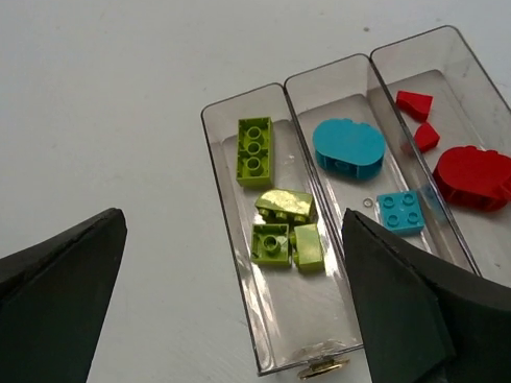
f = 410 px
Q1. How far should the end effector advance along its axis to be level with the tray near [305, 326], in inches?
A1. 1.3 in

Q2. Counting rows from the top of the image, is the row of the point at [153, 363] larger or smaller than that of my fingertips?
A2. Larger

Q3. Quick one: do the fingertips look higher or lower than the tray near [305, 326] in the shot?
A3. Higher

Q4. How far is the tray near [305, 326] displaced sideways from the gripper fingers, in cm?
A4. Right 5.1 cm

